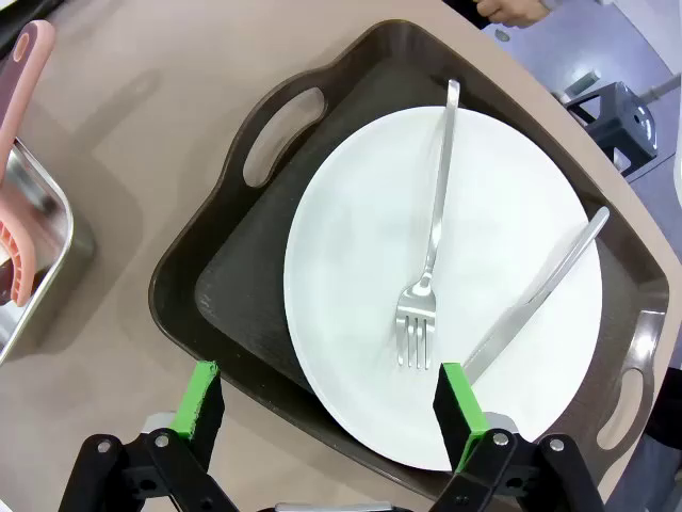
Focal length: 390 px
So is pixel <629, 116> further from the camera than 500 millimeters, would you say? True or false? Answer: true
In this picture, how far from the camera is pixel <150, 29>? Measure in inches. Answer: about 9.8 inches
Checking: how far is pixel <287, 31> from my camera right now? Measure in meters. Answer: about 0.272 meters
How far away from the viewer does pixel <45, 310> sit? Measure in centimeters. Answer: about 18.5 centimeters
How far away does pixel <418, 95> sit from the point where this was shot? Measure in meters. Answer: about 0.288 meters
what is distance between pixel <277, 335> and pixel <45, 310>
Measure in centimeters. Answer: about 15.2 centimeters
